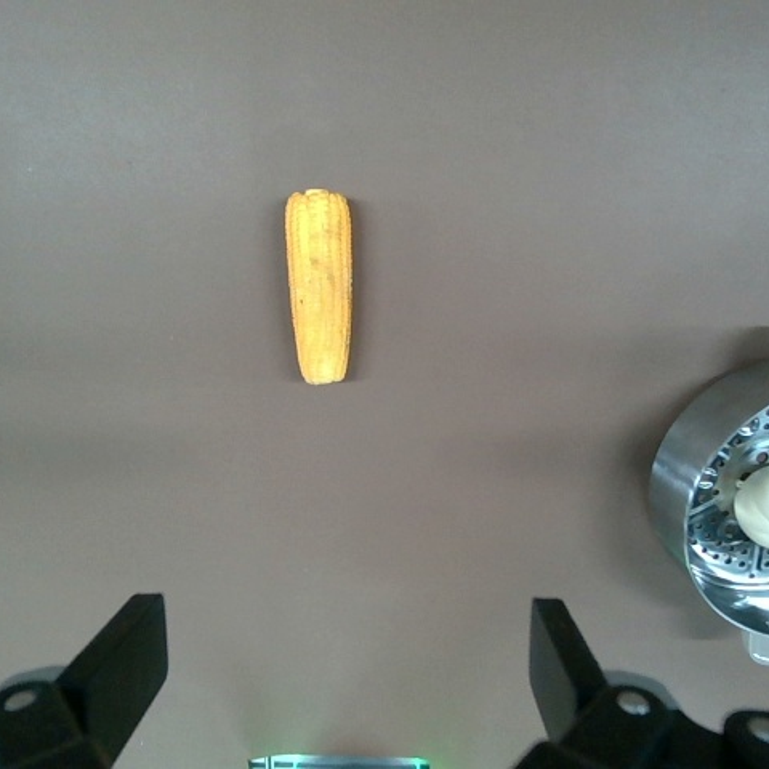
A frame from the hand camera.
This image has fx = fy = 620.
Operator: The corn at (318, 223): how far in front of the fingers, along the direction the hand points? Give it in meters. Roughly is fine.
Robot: 0.33 meters more.
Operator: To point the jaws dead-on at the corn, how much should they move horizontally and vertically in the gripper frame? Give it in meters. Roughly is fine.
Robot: I'd say 0.04 meters to the left and 0.15 meters up.
